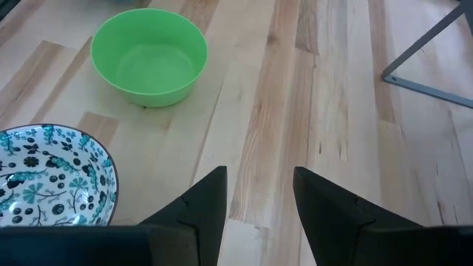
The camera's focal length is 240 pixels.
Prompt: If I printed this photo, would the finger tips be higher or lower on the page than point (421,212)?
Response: In the photo, the finger tips appear higher than point (421,212).

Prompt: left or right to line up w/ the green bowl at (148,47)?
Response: Going by the photo, left.

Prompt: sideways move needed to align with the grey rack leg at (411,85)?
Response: 26.1 centimetres to the right.

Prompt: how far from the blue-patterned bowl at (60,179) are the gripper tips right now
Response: 20.1 centimetres away.

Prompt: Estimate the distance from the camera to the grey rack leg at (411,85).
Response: Close to 37.2 centimetres.

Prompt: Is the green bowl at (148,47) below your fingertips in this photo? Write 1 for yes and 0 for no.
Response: 0.

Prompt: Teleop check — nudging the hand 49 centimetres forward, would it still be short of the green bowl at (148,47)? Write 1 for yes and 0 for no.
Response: 0

